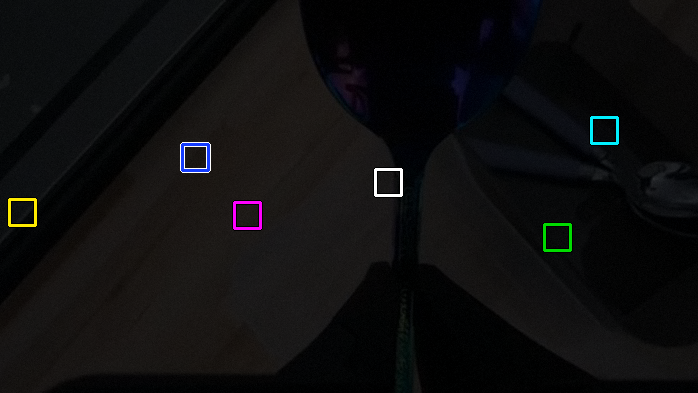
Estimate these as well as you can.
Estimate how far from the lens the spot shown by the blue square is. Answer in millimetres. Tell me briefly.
Somewhere near 338 millimetres.
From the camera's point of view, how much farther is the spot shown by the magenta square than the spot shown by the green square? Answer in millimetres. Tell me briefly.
The gap is 43 millimetres.
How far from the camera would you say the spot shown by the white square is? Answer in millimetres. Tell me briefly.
Close to 306 millimetres.
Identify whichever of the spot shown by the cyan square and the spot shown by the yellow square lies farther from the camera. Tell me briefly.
The spot shown by the yellow square is the farther one.
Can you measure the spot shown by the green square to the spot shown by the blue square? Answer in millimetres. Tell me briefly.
Around 251 millimetres, point to point.
